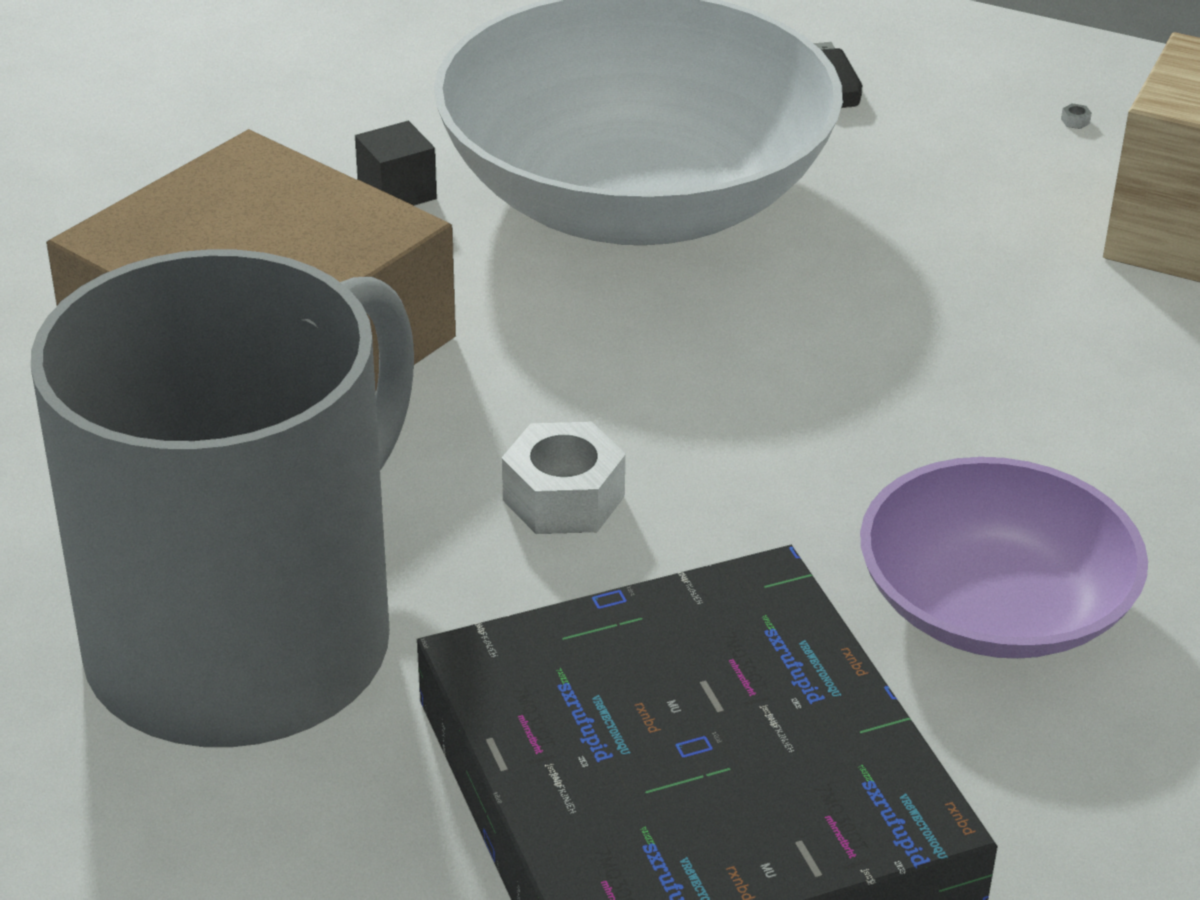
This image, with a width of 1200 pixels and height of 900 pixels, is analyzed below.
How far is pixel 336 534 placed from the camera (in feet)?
1.967

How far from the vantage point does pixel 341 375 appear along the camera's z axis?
631 millimetres

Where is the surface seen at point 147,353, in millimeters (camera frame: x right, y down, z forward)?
(-124, -26, 637)

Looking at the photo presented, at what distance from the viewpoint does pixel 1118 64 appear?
919mm

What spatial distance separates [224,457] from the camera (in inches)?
22.20

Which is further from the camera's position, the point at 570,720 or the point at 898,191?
the point at 898,191

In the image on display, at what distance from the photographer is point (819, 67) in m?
0.830

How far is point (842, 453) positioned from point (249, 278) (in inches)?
7.92

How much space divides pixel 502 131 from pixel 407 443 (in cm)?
16.6

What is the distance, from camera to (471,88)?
2.752 ft

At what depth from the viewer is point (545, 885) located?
1.824 feet

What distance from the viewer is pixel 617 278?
0.799 m

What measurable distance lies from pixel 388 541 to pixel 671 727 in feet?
0.431

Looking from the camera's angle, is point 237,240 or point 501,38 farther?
point 501,38

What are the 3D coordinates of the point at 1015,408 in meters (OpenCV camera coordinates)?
(0.133, -0.013, 0.745)

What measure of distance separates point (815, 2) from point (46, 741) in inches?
19.03
